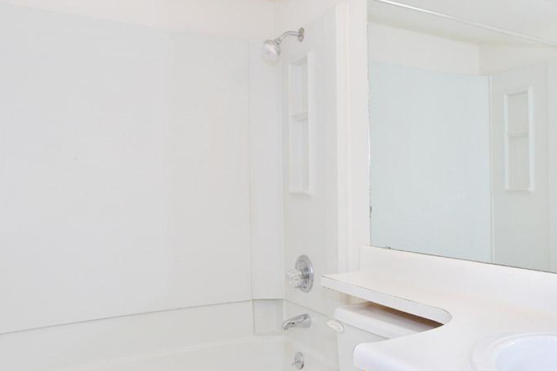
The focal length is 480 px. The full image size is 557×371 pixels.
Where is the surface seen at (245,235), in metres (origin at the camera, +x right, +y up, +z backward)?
(-0.16, -0.27, -2.67)

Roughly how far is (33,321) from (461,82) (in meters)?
2.06

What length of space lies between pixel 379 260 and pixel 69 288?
4.72 ft

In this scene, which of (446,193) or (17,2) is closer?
(446,193)

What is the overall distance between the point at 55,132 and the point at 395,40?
157 centimetres

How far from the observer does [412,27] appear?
5.78ft

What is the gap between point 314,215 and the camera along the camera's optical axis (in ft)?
7.66

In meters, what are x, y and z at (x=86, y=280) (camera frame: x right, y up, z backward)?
(-0.86, -0.44, -2.39)

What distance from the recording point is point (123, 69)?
2.46m

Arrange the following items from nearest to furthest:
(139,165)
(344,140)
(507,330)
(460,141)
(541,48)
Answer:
(507,330) → (541,48) → (460,141) → (344,140) → (139,165)

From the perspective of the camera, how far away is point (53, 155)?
7.68ft

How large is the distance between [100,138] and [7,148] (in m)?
0.36

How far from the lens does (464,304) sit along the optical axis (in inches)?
50.0

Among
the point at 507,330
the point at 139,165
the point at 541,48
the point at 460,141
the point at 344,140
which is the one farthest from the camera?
the point at 139,165

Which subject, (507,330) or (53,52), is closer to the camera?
(507,330)

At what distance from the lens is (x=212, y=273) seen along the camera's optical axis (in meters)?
2.61

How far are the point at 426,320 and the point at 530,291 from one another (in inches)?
13.1

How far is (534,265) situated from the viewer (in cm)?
124

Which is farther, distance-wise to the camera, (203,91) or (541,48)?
(203,91)

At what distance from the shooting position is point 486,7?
1439 mm

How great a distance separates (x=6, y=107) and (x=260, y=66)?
1186 mm

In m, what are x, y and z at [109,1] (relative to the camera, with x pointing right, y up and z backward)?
(-0.79, 0.89, -2.48)

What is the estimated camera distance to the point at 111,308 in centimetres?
242
